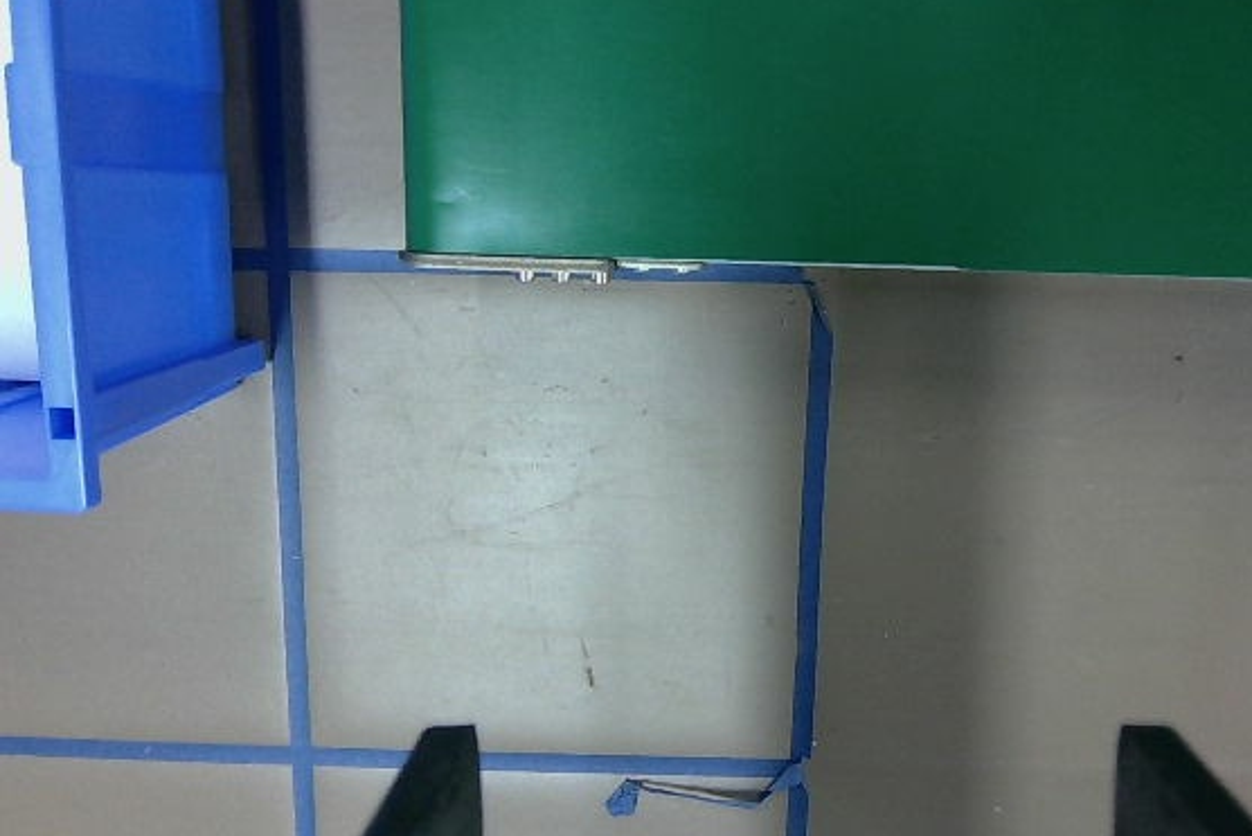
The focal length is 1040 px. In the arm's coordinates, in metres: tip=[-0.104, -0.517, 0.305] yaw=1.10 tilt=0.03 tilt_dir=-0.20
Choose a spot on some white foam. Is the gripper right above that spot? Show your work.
White foam: at (12, 316)
Where the gripper would land: (754, 403)
Error right in the picture ≈ -0.310 m
Error up in the picture ≈ 0.047 m
Picture right, in the arm's axes = (cos(yaw), sin(yaw)) = (cos(1.10), sin(1.10)) = (0.454, 0.891)
Picture up, in the arm's axes = (-sin(yaw), cos(yaw)) = (-0.891, 0.454)
Move = error right × picture right + error up × picture up = -0.310 × (0.454, 0.891) + 0.047 × (-0.891, 0.454) = (-0.183, -0.255) m
New position = tip + move = (-0.104, -0.517) + (-0.183, -0.255) = (-0.287, -0.772) m
Length of the move = √((-0.183)² + (-0.255)²) = 0.314 m
Lined up (within 0.02 m)? 0.314 ≥ 0.02, so no
